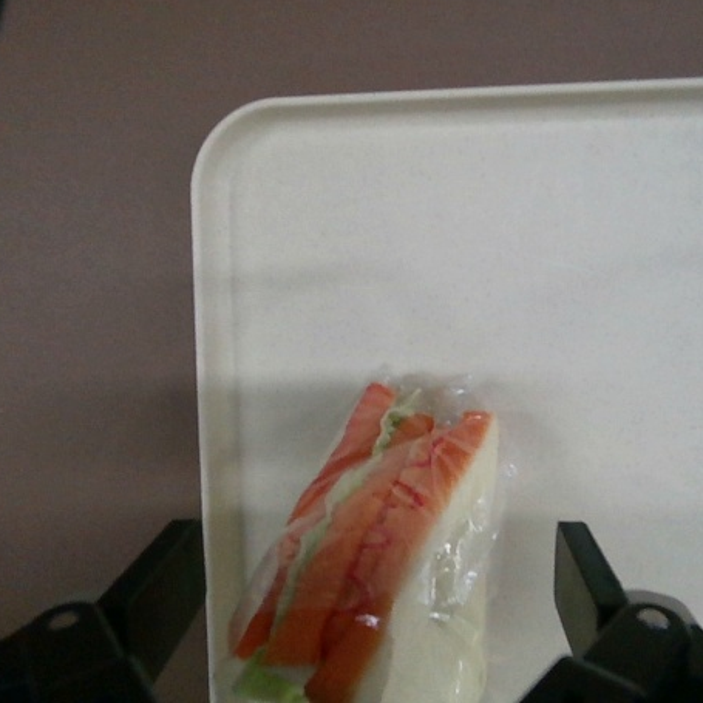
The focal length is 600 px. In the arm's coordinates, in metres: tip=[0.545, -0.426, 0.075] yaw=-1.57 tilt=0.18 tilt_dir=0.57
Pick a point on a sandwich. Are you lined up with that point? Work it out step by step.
Sandwich: pixel (380, 555)
Going straight down, the gripper lands at: (384, 532)
Gap right in the image ≈ 0.000 m
Gap up in the image ≈ -0.005 m
Image right, in the arm's axes = (cos(yaw), sin(yaw)) = (cos(-1.57), sin(-1.57)) = (0.001, -1.000)
Image up, in the arm's axes = (-sin(yaw), cos(yaw)) = (1.000, 0.001)
Move = gap right * image right + gap up * image up = 0.000 * (0.001, -1.000) + (-0.005) * (1.000, 0.001) = (-0.005, 0.000) m
Goal = tip + move = (0.545, -0.426) + (-0.005, 0.000) = (0.540, -0.426) m
Length of the move = sqrt((-0.005)^2 + 0.000^2) = 0.005 m
Lined up (within 0.02 m)? 0.005 < 0.02, so yes
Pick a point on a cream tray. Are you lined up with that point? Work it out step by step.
Cream tray: pixel (672, 271)
Going straight down, the gripper lands at: (384, 532)
Gap right in the image ≈ 0.097 m
Gap up in the image ≈ 0.076 m
Image right, in the arm's axes = (cos(yaw), sin(yaw)) = (cos(-1.57), sin(-1.57)) = (0.001, -1.000)
Image up, in the arm's axes = (-sin(yaw), cos(yaw)) = (1.000, 0.001)
Move = gap right * image right + gap up * image up = 0.097 * (0.001, -1.000) + 0.076 * (1.000, 0.001) = (0.076, -0.097) m
Goal = tip + move = (0.545, -0.426) + (0.076, -0.097) = (0.621, -0.523) m
Length of the move = sqrt(0.076^2 + (-0.097)^2) = 0.123 m
Lined up (within 0.02 m)? 0.123 >= 0.02, so no
